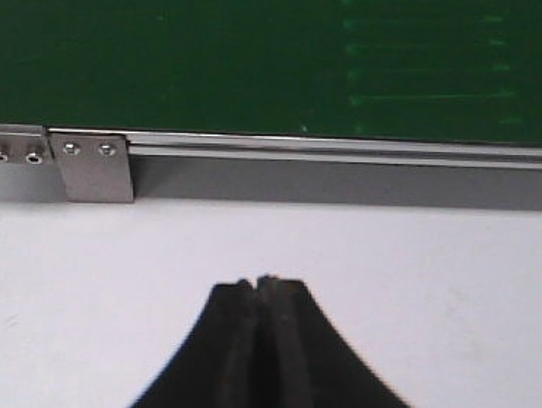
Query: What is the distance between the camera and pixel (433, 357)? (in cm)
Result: 35.8 cm
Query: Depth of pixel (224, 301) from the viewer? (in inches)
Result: 4.3 in
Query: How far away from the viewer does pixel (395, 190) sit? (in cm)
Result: 39.4 cm
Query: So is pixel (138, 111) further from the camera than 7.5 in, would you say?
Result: yes
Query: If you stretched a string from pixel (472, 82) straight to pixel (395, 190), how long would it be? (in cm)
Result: 7.7 cm
